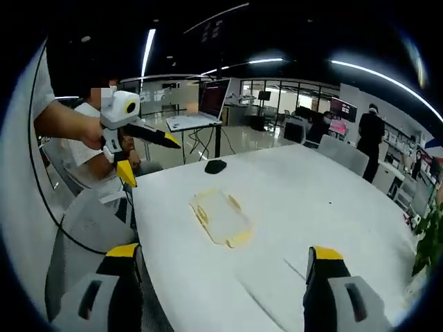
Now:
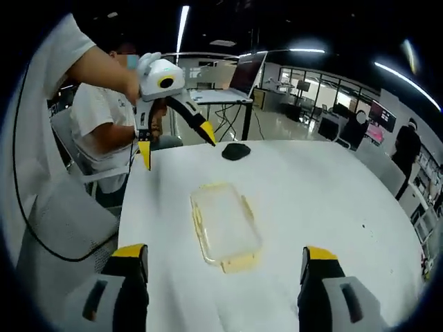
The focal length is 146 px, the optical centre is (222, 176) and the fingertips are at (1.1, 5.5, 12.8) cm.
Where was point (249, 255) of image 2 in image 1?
[246, 233]
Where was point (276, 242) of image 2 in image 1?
[262, 222]
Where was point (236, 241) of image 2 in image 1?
[232, 226]
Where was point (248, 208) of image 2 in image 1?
[235, 202]
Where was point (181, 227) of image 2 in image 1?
[188, 224]
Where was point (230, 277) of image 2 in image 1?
[235, 249]
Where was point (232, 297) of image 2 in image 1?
[242, 263]
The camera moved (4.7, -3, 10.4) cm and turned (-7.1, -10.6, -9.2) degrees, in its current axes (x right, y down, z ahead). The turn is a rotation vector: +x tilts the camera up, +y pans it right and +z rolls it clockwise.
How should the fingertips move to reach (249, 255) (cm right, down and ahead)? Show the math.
Same point in image 1: (246, 233)
Lens distortion: too large to triangulate
Depth by eye ~ 22.2 cm
Right of the camera ~ 4.7 cm
Down from the camera ~ 13.7 cm
Offset = (right, down, depth) - fingertips = (4.7, 13.7, 22.2) - (1.1, 5.5, 12.8) = (3.6, 8.2, 9.4) cm
Between the fingers? no
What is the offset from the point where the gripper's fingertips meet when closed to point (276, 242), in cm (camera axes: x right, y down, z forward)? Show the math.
Same point in image 1: (262, 222)
Lens distortion: too large to triangulate
Depth by eye ~ 24.5 cm
Right of the camera ~ 10.3 cm
Down from the camera ~ 12.6 cm
Offset = (right, down, depth) - fingertips = (10.3, 12.6, 24.5) - (1.1, 5.5, 12.8) = (9.2, 7.1, 11.7) cm
Between the fingers? no
